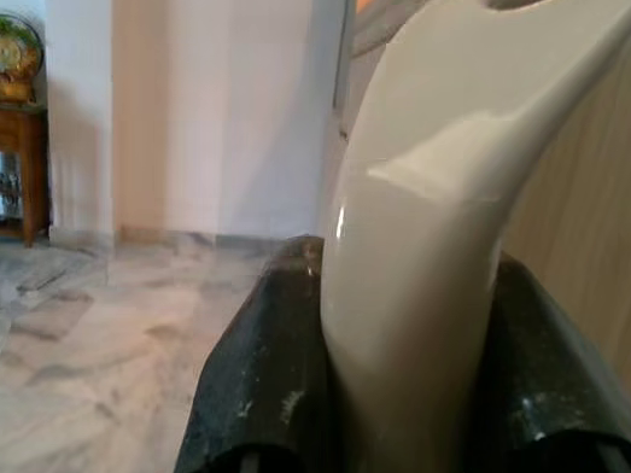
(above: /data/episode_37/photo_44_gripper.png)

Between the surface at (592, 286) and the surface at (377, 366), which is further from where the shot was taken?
the surface at (592, 286)
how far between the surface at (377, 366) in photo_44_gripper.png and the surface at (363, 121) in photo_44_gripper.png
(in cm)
3.2 cm
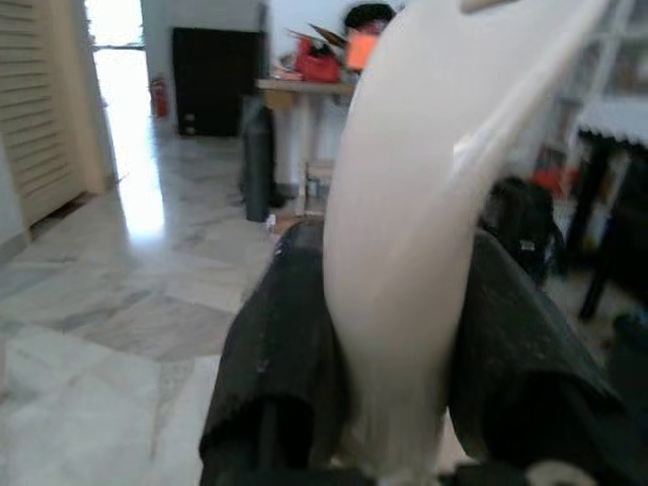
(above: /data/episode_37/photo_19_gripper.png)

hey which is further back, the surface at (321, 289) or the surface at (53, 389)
the surface at (53, 389)
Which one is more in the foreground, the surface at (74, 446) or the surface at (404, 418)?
the surface at (404, 418)
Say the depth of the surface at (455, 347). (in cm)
6.6 cm
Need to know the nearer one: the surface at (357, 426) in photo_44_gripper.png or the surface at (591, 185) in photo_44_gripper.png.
the surface at (357, 426) in photo_44_gripper.png
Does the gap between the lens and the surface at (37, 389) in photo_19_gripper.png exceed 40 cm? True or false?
true
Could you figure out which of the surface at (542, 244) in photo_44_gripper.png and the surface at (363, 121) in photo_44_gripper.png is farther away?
the surface at (542, 244) in photo_44_gripper.png
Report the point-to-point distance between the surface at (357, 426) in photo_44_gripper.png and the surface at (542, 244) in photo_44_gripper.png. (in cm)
86.1 cm
